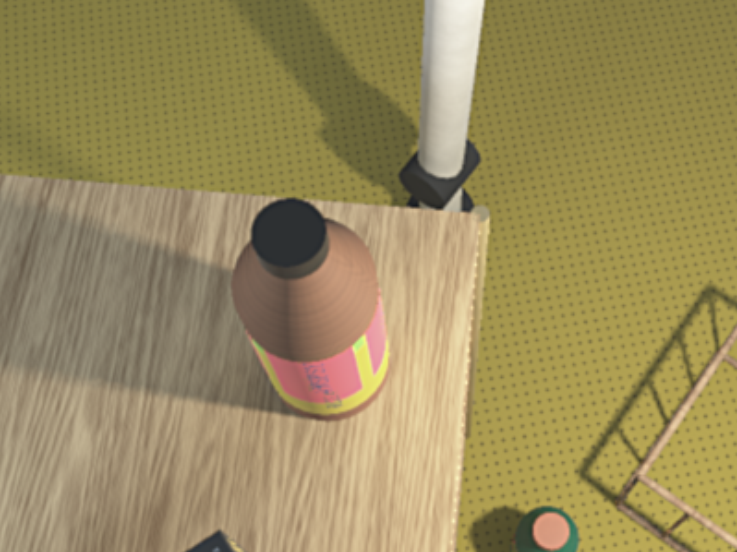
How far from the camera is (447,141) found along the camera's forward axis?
3.178 feet

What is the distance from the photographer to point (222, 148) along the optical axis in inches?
48.78

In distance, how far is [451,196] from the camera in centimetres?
105.3

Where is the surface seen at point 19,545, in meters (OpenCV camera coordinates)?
(-0.173, 0.135, 0.574)

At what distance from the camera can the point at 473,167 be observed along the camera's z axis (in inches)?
41.77

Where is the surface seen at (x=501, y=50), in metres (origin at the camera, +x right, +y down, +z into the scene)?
(0.152, -0.258, 1.265)

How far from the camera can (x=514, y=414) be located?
1.11 m

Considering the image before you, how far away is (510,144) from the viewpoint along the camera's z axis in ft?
4.00

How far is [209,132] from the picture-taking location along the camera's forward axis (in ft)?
4.09

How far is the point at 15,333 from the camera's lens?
617mm
